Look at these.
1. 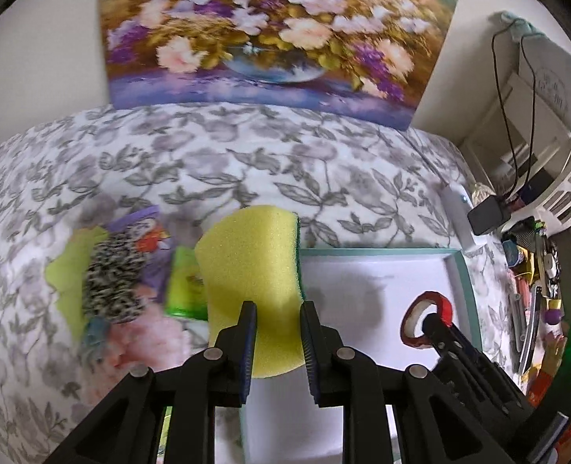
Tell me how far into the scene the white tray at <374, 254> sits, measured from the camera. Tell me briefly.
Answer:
Roughly 254 mm.
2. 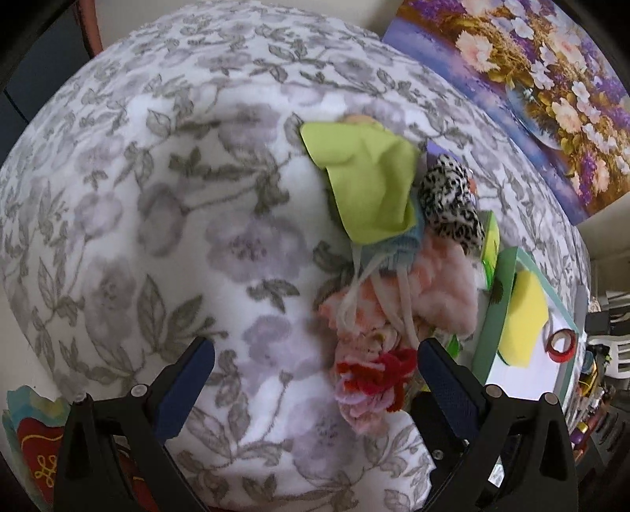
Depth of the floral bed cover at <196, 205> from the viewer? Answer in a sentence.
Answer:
It's about 167 mm away.
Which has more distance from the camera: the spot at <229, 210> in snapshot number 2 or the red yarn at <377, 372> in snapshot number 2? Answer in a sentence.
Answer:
The spot at <229, 210> in snapshot number 2 is further.
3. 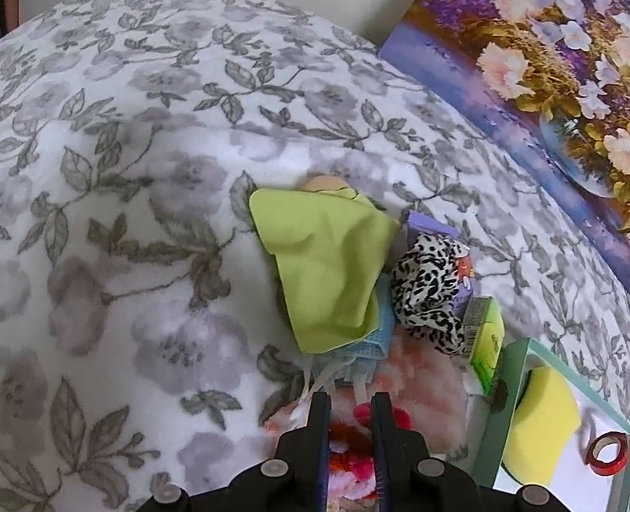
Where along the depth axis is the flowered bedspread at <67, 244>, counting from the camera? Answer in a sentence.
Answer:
It's roughly 194 mm from the lens.
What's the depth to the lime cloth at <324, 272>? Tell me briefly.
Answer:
About 214 mm from the camera.
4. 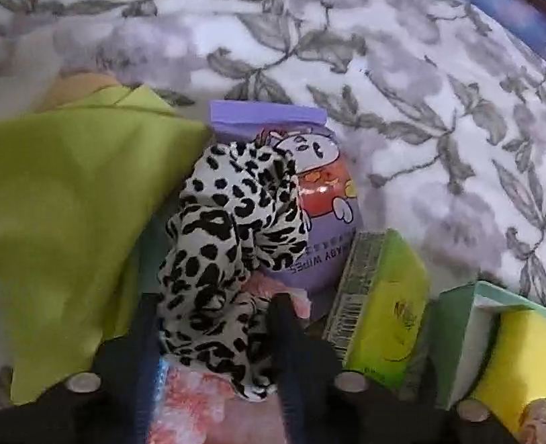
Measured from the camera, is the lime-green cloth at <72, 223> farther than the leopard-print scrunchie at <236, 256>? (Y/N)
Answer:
Y
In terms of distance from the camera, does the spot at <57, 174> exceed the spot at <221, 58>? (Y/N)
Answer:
N
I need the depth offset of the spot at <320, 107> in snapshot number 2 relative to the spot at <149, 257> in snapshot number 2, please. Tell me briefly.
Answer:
51 mm more distance.
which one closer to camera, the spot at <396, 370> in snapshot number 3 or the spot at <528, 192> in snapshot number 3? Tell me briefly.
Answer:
Should be the spot at <396, 370> in snapshot number 3.
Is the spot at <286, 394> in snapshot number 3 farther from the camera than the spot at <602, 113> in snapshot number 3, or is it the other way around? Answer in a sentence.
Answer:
The spot at <602, 113> in snapshot number 3 sits farther back.
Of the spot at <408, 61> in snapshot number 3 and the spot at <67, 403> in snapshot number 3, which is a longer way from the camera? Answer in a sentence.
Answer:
The spot at <408, 61> in snapshot number 3, it's more distant.
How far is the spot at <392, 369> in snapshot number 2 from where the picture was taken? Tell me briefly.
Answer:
Roughly 126 mm from the viewpoint.
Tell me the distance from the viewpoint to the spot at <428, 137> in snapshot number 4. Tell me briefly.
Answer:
Approximately 246 mm.
